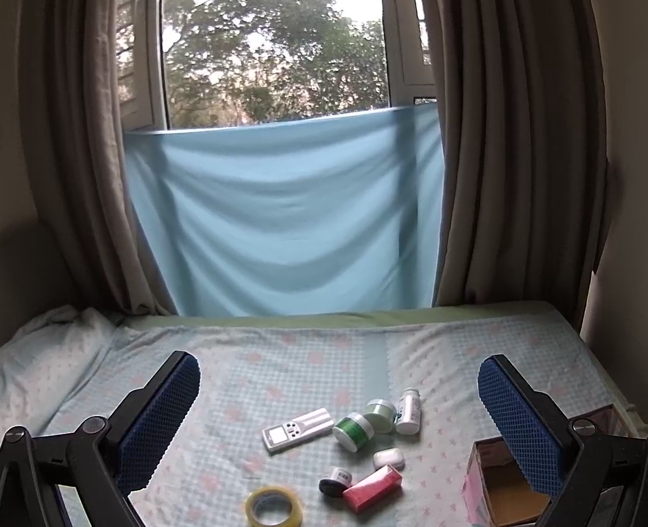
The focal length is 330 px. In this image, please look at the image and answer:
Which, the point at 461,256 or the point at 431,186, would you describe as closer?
the point at 461,256

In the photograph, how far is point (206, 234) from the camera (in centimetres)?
125.1

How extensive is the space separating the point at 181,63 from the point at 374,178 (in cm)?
87.6

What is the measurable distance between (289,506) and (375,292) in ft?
2.935

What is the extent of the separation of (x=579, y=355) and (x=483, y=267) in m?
0.419

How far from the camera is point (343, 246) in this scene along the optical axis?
1.214m

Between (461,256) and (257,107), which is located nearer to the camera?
(461,256)

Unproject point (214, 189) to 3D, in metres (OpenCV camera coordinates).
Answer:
(-0.411, -0.276, 1.177)

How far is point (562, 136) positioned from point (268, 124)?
986 millimetres

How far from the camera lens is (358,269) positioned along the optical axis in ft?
4.082

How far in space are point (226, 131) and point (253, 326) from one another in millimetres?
685

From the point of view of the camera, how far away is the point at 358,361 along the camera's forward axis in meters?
0.850

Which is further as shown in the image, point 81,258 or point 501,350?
point 81,258

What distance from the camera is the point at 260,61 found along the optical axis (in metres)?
1.016

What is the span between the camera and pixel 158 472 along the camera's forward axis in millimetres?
553

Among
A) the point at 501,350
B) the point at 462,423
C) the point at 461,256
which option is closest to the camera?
the point at 462,423

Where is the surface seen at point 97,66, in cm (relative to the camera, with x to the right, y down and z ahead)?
(-76.3, -64.4, 76.8)

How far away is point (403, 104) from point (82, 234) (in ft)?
4.317

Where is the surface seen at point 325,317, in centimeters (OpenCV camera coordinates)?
(0.5, 17.1, 104.1)

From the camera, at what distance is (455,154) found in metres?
0.861

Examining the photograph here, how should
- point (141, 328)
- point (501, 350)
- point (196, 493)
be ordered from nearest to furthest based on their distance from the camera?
point (196, 493) < point (501, 350) < point (141, 328)

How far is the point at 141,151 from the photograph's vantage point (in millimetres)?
1128

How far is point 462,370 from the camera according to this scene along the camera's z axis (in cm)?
75.6
